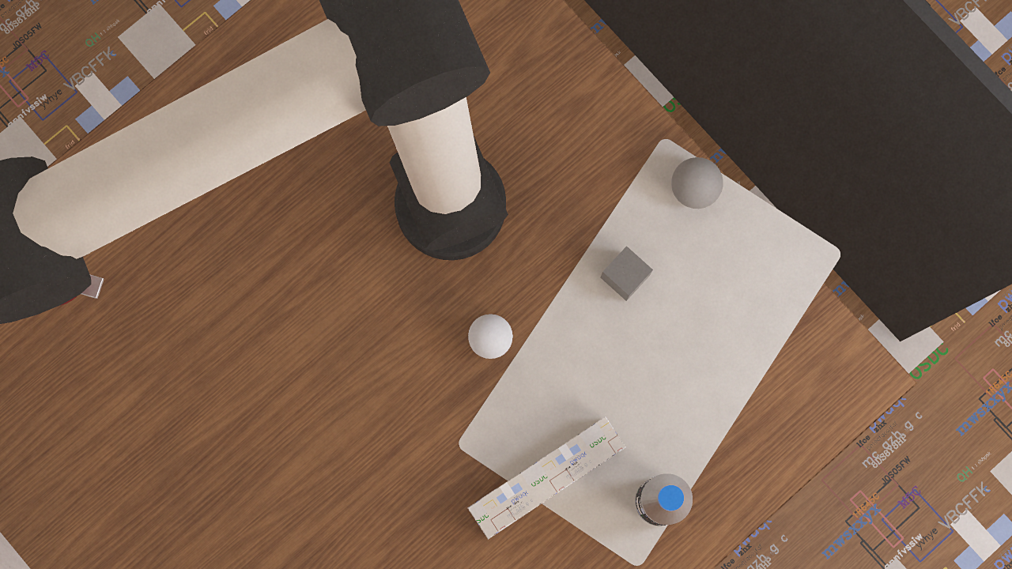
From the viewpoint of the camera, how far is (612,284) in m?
2.098

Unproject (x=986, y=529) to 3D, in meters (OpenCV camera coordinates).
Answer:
(0.878, 0.447, 2.980)

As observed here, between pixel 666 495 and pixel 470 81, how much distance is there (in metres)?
0.716

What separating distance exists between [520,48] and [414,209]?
0.309 metres

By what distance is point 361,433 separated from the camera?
6.845ft

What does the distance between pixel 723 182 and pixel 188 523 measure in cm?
80.9

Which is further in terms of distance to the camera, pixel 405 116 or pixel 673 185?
pixel 673 185

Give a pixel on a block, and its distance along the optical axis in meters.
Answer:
[626, 273], 2.075 meters

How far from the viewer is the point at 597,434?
2049 mm

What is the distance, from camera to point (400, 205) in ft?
6.888

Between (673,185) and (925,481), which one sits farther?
(925,481)

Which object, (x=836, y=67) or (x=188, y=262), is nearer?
(x=188, y=262)

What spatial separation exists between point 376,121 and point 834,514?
6.003ft

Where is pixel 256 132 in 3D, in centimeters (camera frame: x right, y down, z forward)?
(-21.3, -13.0, 139.5)

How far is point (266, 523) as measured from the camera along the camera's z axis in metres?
2.067

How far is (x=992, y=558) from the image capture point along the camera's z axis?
9.748 feet

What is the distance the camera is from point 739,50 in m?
2.622

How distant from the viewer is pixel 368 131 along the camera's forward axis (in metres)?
2.151
